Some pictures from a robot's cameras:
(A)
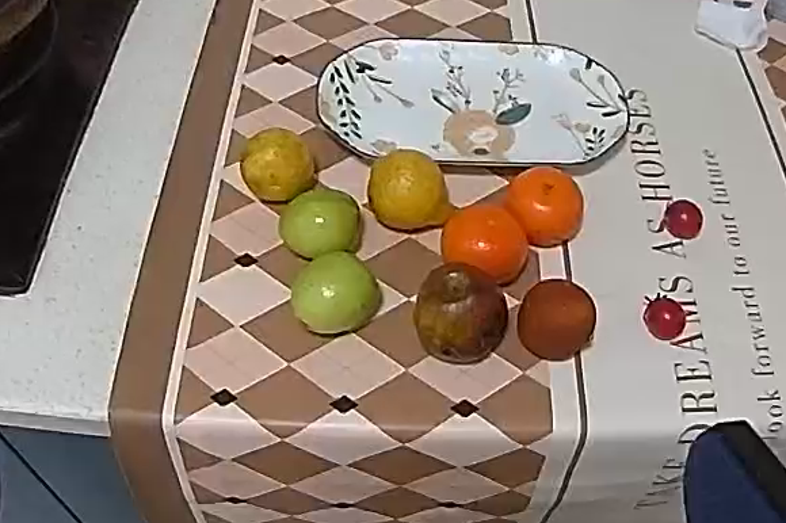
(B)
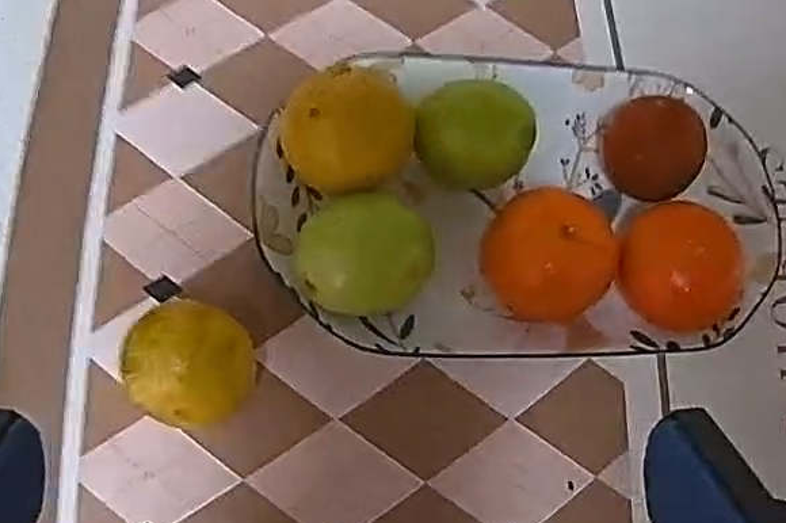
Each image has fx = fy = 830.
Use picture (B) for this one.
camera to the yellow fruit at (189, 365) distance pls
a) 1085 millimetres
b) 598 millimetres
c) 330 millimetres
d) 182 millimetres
c)
